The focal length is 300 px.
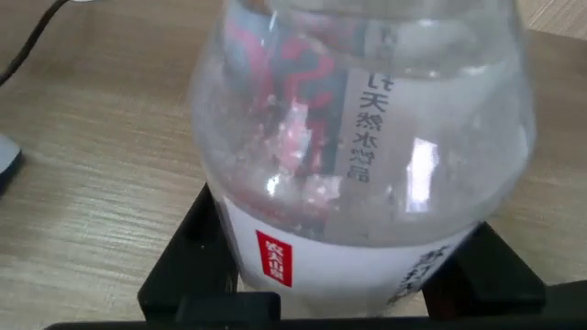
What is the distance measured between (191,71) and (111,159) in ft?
0.285

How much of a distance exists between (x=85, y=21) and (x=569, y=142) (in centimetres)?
40.6

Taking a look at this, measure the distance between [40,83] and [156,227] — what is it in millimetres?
144

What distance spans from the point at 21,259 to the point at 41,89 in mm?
121

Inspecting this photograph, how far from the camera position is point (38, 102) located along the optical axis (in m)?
0.203

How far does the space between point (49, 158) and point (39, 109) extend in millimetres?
42

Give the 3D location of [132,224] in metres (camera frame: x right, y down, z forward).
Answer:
(-0.090, 0.035, 0.170)

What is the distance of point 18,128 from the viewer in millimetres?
192

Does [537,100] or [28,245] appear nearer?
[28,245]

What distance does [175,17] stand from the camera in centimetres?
25.5

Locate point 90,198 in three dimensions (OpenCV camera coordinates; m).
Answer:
(-0.118, 0.021, 0.174)

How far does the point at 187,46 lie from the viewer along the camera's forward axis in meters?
0.240

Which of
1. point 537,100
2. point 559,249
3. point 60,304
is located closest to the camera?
point 60,304

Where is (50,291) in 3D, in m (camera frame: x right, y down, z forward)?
(-0.121, 0.066, 0.149)

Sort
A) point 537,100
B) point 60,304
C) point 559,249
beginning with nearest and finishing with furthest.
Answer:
point 60,304 < point 559,249 < point 537,100

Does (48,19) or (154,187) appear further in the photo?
(48,19)

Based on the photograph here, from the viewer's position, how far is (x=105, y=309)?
0.148m

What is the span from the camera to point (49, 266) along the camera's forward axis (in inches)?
6.10

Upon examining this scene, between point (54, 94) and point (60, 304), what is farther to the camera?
point (54, 94)

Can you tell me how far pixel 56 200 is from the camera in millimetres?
172

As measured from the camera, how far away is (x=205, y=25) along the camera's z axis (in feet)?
0.837

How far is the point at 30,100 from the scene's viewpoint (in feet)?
0.669
